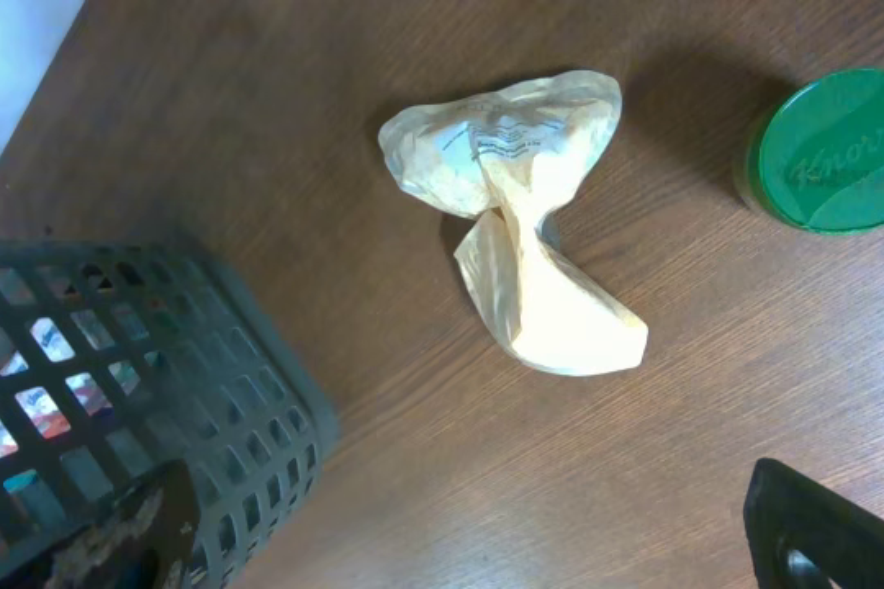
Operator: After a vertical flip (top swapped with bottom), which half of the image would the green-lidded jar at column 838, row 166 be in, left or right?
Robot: right
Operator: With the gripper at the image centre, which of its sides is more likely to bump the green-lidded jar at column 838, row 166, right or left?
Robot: right
